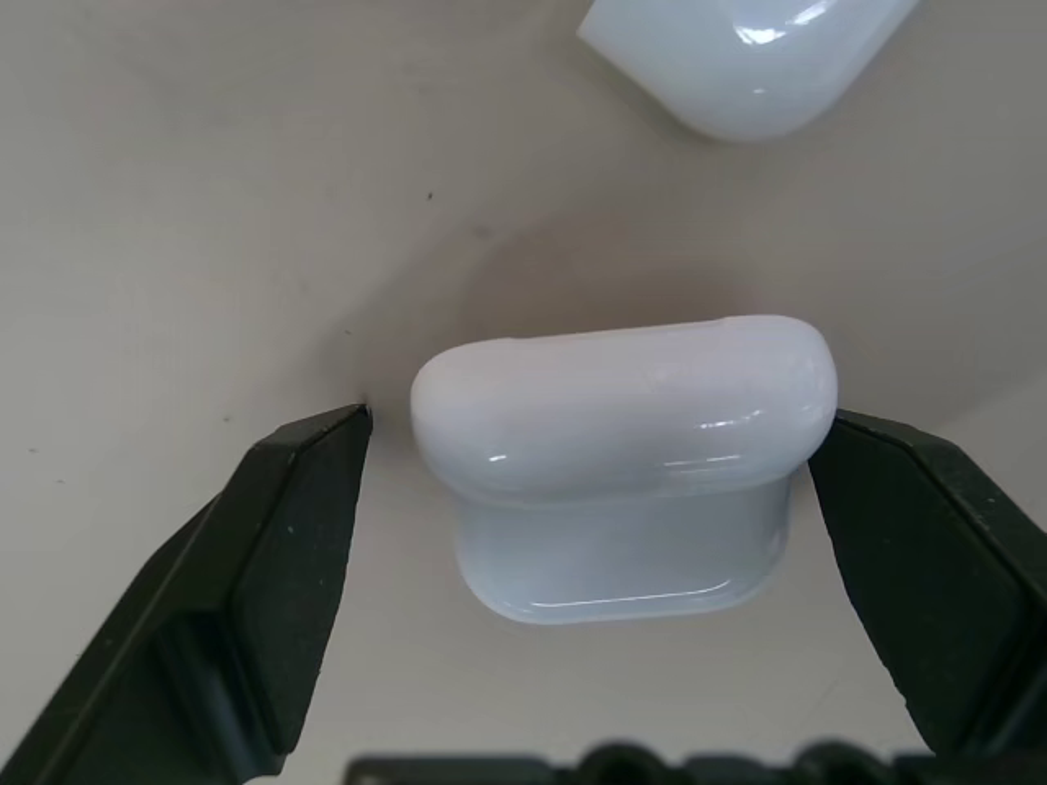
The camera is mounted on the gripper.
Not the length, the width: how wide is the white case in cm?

4.4 cm.

